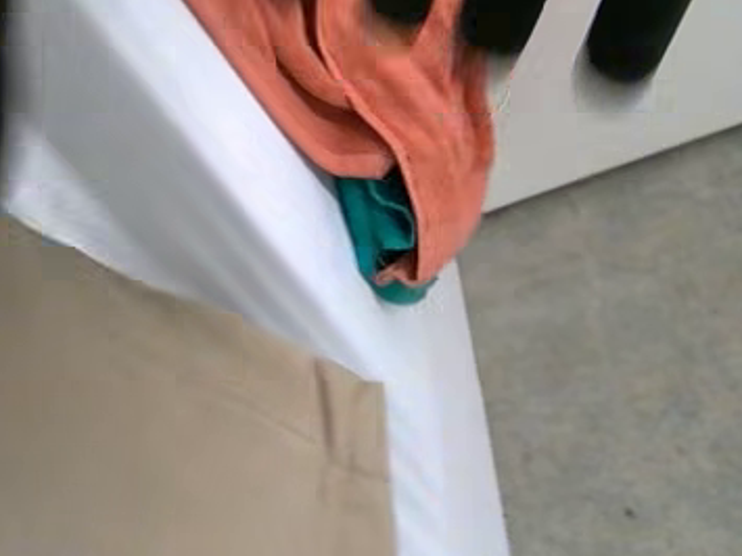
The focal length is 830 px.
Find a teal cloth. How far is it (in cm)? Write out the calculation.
Position in the image: (373, 226)
Opposite edges: (354, 248), (415, 228)
Size in pixels = sqrt((415 - 354)^2 + (248 - 228)^2) = 64 px
Actual size ≈ 4.1 cm
Depth = focal length * actual size / size in pixels = 830 * 4.1 / 64 = 53.2 cm
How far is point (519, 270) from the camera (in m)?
0.858
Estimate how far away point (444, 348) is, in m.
0.687
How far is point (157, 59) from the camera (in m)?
0.363
